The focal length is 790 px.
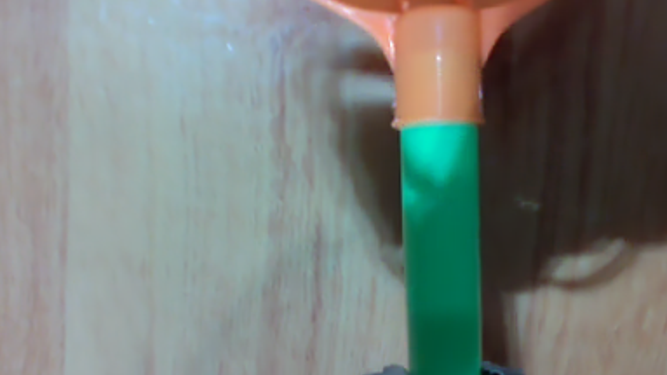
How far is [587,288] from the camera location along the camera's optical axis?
0.910ft

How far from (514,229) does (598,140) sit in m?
0.040

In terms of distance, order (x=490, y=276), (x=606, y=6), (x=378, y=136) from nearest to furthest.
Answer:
1. (x=606, y=6)
2. (x=378, y=136)
3. (x=490, y=276)

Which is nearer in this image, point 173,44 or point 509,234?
point 173,44

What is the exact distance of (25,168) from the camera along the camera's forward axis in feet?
0.883

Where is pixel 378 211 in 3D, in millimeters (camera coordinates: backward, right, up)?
(-269, 15, -8)

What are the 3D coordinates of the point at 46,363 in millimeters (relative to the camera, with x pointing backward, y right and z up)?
(-305, -113, -69)

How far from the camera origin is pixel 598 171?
0.848ft

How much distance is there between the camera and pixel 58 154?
0.874 ft

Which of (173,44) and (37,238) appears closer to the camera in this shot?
(173,44)

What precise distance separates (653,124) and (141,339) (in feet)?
0.640

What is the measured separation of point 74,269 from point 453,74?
179 mm

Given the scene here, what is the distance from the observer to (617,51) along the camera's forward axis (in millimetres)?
242

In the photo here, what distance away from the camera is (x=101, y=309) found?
292mm

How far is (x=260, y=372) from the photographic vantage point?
0.987 feet

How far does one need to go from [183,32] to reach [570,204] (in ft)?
0.451

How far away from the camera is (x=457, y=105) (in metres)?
0.165

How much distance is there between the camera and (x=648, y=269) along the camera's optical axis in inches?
10.75

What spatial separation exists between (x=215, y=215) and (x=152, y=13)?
7.1 cm

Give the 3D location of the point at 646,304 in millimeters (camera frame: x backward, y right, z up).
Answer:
(-279, 109, -41)

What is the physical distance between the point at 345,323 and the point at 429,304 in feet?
0.406

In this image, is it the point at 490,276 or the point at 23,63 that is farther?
the point at 490,276

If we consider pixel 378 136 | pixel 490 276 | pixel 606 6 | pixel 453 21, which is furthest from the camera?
pixel 490 276
